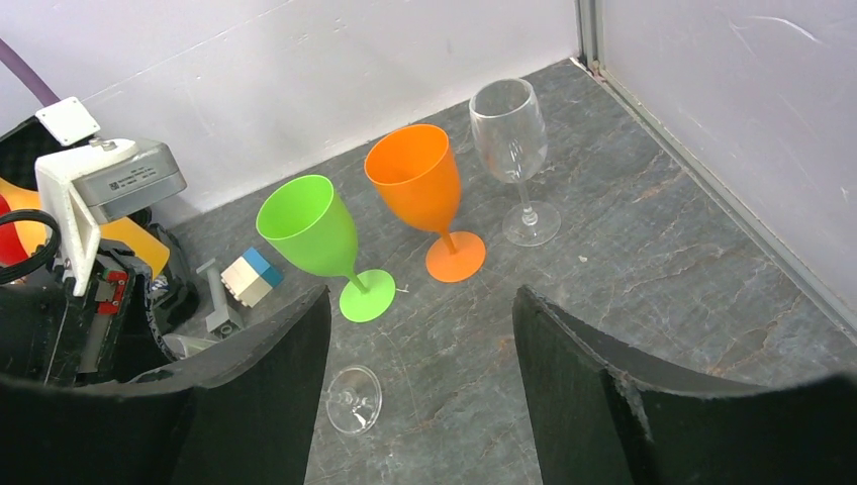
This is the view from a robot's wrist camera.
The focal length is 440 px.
How much is the width of the blue-and-white block @ (251, 277) in mm? A rough figure will do.
=> 60
As seen in the photo, which lies farther from the camera: the green goblet @ (307, 236) or the blue-and-white block @ (251, 277)?
=> blue-and-white block
Give me the range from the camera to the orange goblet @ (411, 187). (Unit: mm) A rough figure will do.
=> 387
